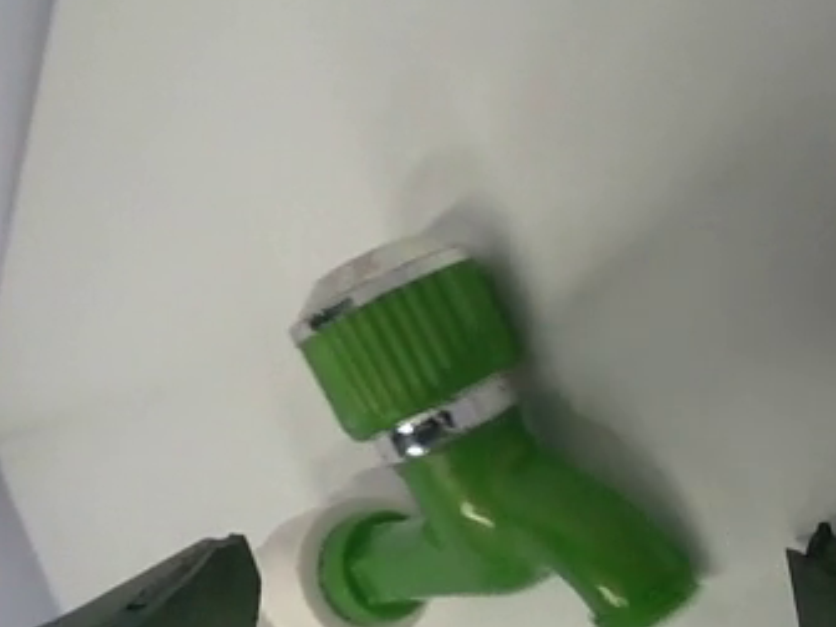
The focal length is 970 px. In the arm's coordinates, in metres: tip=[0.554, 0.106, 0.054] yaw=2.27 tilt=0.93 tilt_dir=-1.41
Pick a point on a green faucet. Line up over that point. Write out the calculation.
Green faucet: pixel (406, 339)
Spot straight below the gripper: (691, 474)
Offset right in the picture ≈ -0.043 m
Offset up in the picture ≈ 0.020 m
Picture right, in the arm's axes = (cos(yaw), sin(yaw)) = (cos(2.27), sin(2.27)) = (-0.644, 0.765)
Picture up, in the arm's axes = (-sin(yaw), cos(yaw)) = (-0.765, -0.644)
Move = offset right × picture right + offset up × picture up = -0.043 × (-0.644, 0.765) + 0.020 × (-0.765, -0.644) = (0.012, -0.046) m
New position = tip + move = (0.554, 0.106) + (0.012, -0.046) = (0.566, 0.060) m
Length of the move = √(0.012² + (-0.046)²) = 0.048 m
Lined up to begin with (within 0.02 m)? 0.048 ≥ 0.02, so no
